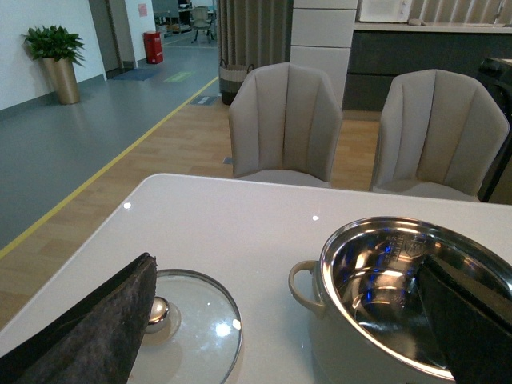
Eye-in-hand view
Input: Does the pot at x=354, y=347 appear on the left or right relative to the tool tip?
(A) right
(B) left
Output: A
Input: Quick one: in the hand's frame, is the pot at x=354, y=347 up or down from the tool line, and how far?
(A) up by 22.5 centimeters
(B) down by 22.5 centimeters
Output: B
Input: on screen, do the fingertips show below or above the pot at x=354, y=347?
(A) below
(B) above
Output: B
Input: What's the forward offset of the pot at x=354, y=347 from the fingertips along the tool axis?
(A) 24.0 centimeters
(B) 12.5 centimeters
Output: B
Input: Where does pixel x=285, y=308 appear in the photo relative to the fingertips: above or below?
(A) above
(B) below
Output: B
